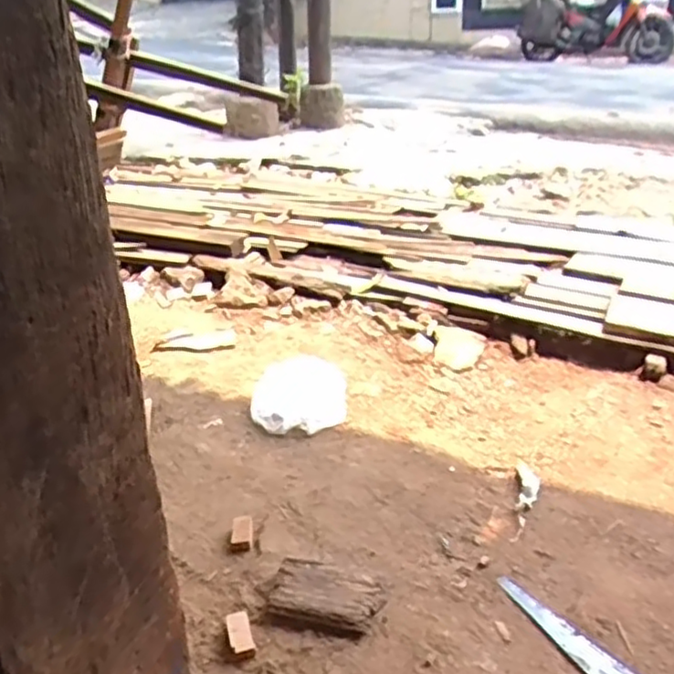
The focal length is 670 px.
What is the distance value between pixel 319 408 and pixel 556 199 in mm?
1758

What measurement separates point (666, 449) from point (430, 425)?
45.5cm

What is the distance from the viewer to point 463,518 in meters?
1.14

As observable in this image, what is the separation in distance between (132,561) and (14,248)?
0.19m

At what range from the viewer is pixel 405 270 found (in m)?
2.01

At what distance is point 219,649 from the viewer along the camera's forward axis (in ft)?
3.07

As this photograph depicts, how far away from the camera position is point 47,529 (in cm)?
30.8

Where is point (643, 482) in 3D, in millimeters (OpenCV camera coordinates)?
(549, 261, 1201)

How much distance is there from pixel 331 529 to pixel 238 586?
17.5 cm

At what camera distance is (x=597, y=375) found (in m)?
1.53

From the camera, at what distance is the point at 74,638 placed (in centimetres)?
33.8

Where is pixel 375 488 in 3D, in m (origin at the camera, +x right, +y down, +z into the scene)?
(0.069, 0.268, 1.189)

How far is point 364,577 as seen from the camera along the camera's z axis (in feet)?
3.30

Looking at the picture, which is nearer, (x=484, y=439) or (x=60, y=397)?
(x=60, y=397)

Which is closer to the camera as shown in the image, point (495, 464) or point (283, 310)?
point (495, 464)

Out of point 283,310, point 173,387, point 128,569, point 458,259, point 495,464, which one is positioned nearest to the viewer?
point 128,569

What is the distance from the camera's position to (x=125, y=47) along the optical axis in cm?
262.9

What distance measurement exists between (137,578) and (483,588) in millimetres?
757

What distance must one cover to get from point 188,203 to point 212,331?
0.95m

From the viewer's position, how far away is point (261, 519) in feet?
3.75

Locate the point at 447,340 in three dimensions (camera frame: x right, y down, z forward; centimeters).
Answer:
(28.1, 0.8, 171.1)

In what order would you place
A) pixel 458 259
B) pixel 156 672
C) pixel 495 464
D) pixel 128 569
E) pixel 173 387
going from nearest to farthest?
pixel 128 569 → pixel 156 672 → pixel 495 464 → pixel 173 387 → pixel 458 259

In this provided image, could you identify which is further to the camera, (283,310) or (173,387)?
(283,310)
